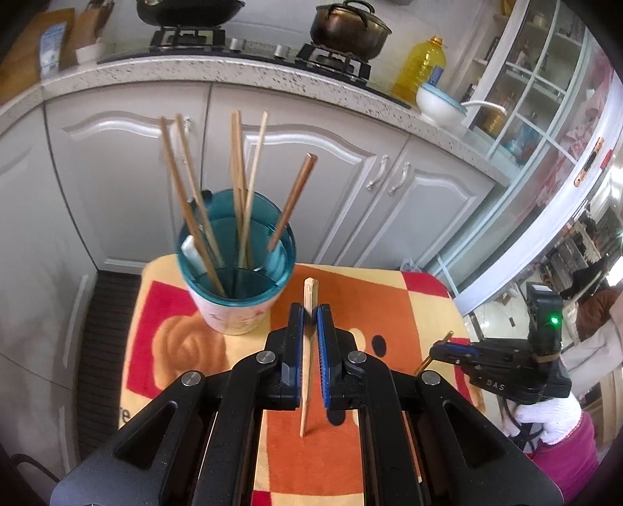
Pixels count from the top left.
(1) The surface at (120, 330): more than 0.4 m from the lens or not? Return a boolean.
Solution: True
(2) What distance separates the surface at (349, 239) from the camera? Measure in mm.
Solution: 749
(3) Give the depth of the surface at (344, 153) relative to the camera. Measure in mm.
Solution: 501
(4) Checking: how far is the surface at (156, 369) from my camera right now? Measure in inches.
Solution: 8.8
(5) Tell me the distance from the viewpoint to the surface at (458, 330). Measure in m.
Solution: 0.413
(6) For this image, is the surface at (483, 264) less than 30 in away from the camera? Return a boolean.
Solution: False
